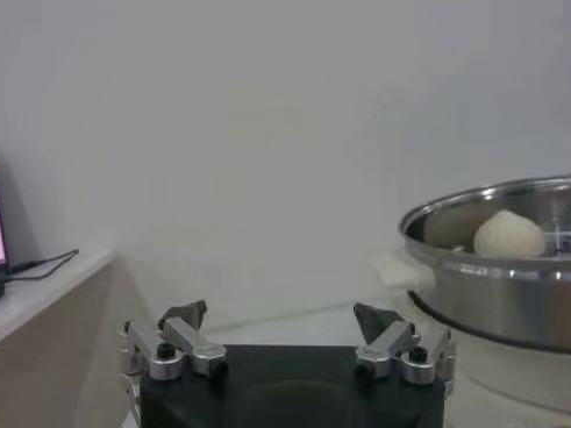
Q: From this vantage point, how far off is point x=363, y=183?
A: 699 millimetres
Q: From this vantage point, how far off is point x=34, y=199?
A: 734 millimetres
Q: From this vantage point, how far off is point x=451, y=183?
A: 690 millimetres
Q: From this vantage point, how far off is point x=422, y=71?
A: 661 millimetres
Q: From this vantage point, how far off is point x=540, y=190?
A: 503 millimetres
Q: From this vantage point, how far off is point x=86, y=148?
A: 710 millimetres
